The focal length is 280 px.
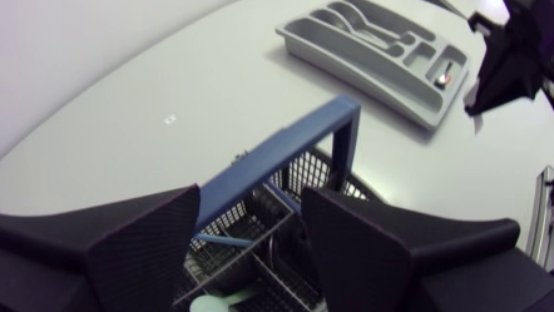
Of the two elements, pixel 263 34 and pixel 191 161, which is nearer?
pixel 191 161

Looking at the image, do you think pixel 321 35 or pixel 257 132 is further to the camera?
pixel 321 35

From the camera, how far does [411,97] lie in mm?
474

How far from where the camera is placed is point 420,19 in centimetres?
66.6

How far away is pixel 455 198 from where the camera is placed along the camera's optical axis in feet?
1.163

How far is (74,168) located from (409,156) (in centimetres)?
55.5

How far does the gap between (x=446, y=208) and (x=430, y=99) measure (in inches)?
8.08

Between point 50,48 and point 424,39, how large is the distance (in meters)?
0.839

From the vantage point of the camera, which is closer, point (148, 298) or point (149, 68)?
point (148, 298)

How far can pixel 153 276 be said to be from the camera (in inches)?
2.68

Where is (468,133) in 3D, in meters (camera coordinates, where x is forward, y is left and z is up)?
(0.421, -0.340, 0.028)

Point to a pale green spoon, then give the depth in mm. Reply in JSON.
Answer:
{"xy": [217, 311], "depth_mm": 182}

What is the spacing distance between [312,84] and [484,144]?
13.39 inches

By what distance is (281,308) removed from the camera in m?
0.284

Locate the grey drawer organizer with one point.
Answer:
(365,34)

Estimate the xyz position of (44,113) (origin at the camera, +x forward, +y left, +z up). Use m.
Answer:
(0.487, 0.531, 0.081)

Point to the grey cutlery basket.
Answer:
(290,280)

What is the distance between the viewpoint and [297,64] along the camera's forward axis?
544 mm

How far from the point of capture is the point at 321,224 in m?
0.091

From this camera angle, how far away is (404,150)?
16.10 inches
